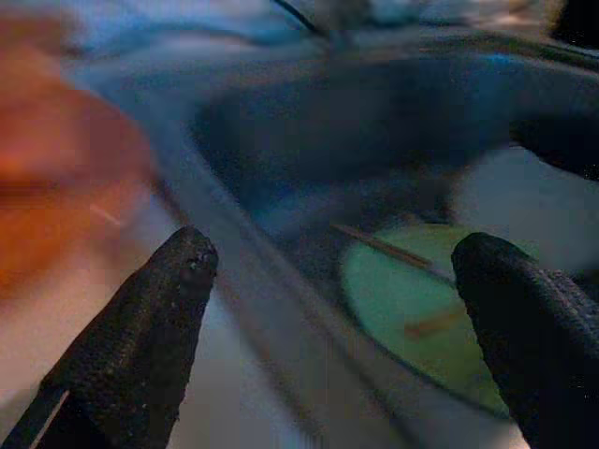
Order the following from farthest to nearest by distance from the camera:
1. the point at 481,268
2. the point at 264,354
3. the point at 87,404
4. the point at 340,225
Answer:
the point at 340,225 > the point at 264,354 > the point at 481,268 > the point at 87,404

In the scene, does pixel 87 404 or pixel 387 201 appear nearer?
pixel 87 404

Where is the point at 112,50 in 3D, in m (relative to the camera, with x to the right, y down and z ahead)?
(-0.165, -0.154, 0.329)

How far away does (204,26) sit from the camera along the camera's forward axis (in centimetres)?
36.9

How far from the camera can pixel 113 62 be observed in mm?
312

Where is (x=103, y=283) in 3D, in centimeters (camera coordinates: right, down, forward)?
(-8.0, 2.3, 15.3)

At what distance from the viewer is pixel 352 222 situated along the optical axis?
1.395ft

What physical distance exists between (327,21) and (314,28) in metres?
0.016

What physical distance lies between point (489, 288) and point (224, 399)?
0.090m

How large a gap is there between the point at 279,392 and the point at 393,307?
0.233 meters

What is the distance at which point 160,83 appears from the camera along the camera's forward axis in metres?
0.296

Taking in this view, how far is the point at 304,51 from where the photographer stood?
1.252 feet

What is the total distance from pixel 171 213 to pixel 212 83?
6.49 inches

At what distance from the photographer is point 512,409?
0.243 ft

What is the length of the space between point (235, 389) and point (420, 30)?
0.509 metres

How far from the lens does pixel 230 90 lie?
0.309m

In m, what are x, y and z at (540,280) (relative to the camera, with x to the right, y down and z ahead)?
(0.046, 0.010, 0.072)

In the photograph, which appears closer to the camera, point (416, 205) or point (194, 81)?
point (194, 81)

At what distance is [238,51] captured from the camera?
36.2cm

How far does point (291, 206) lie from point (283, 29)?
19.0 cm

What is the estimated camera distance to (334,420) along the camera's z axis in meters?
0.121

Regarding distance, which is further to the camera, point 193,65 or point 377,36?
point 377,36

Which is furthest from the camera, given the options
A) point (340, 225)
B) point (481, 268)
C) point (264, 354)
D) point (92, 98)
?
point (340, 225)
